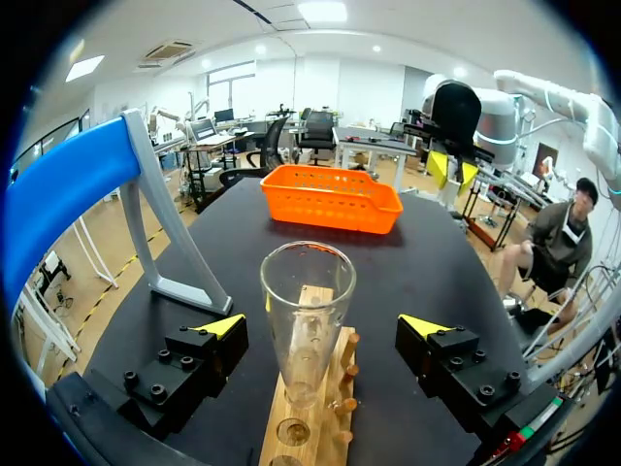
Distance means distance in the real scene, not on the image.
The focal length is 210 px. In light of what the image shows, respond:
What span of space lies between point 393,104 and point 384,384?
17.909 feet

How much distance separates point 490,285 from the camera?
1.016 feet

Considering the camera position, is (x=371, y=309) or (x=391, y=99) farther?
(x=391, y=99)

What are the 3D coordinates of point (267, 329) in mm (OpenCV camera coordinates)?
(-69, 111, 242)

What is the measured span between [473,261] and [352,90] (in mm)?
5104

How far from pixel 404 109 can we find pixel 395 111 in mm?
242

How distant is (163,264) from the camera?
31.1 cm

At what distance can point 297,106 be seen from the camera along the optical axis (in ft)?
13.900

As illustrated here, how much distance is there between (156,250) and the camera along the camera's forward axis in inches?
56.20

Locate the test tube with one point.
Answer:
[306,311]

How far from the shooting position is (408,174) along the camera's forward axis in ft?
11.612

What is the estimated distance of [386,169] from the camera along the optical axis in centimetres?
353.8

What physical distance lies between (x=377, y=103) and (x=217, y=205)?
5069 mm

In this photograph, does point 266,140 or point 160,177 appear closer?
point 160,177

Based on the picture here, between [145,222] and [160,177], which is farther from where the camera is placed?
[145,222]

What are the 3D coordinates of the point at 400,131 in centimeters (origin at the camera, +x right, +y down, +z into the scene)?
(179.5, -251.7, 393.2)

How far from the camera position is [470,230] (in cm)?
201.6

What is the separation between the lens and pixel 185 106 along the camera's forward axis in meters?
3.693
